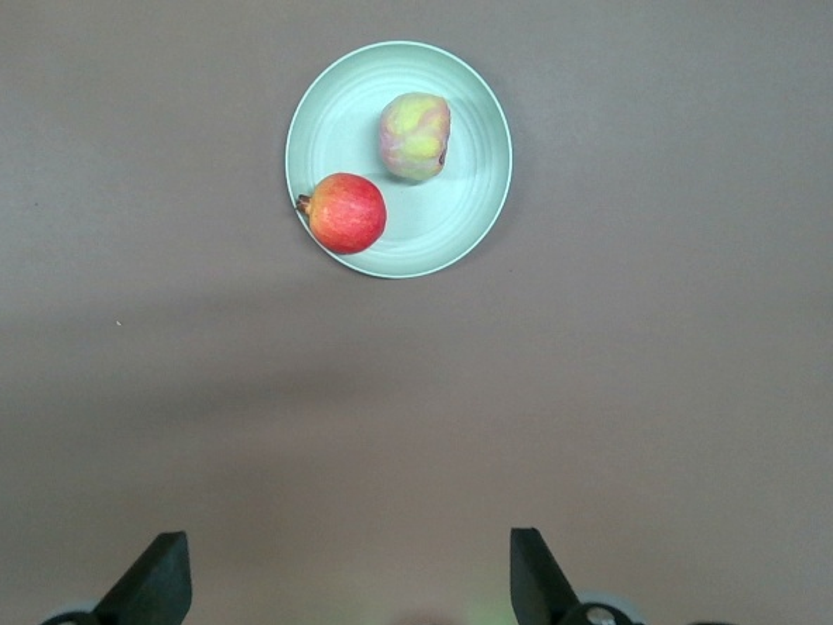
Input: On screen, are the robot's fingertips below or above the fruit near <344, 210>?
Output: below
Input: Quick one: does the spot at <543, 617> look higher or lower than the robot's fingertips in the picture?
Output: lower
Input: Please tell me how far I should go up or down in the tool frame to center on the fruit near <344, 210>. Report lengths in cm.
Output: up by 13.9 centimeters
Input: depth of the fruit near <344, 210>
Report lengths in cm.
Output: 50.3 centimeters
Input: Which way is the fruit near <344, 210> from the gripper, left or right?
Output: left
